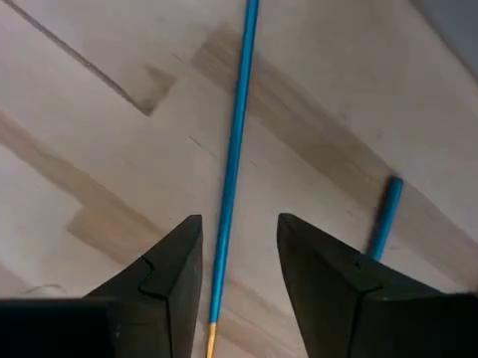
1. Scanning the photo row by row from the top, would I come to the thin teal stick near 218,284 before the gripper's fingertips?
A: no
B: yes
A
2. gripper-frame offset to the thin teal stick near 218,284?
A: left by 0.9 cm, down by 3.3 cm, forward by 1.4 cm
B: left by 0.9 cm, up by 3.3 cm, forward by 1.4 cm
A
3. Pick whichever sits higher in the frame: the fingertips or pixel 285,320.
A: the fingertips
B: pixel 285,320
A
